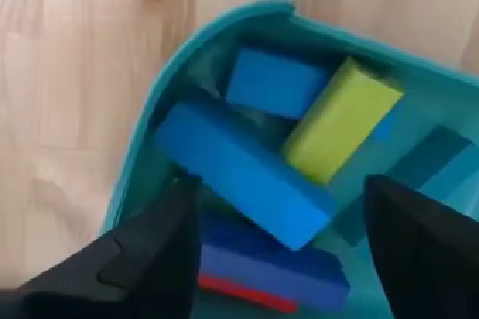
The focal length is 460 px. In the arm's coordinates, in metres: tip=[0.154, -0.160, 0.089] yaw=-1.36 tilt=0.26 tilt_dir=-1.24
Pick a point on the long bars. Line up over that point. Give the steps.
Long bars: pixel (240, 172)
Where the gripper would land: (215, 113)
Offset right in the image ≈ 0.008 m
Offset up in the image ≈ -0.021 m
Image right, in the arm's axes = (cos(yaw), sin(yaw)) = (cos(-1.36), sin(-1.36)) = (0.209, -0.978)
Image up, in the arm's axes = (-sin(yaw), cos(yaw)) = (0.978, 0.209)
Move = offset right * image right + offset up * image up = 0.008 * (0.209, -0.978) + (-0.021) * (0.978, 0.209) = (-0.019, -0.012) m
Goal = tip + move = (0.154, -0.160) + (-0.019, -0.012) = (0.135, -0.172) m
Length of the move = sqrt((-0.019)^2 + (-0.012)^2) = 0.022 m
Lined up already (within 0.02 m)? 0.022 >= 0.02, so no
